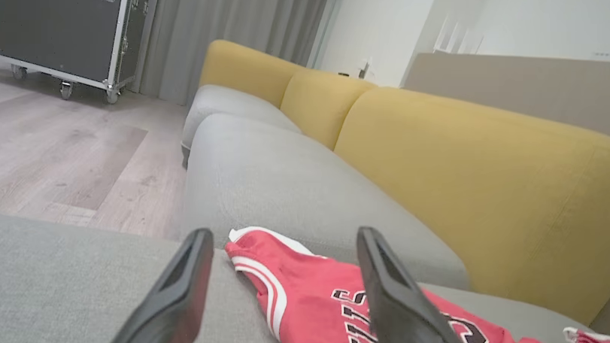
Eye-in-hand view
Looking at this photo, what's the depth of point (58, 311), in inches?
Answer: 9 in
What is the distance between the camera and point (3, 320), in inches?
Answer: 8 in
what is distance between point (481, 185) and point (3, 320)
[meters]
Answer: 0.91 m
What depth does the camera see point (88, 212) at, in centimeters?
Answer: 107 cm
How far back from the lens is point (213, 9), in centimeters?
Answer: 332 cm
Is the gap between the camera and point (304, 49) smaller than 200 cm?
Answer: No
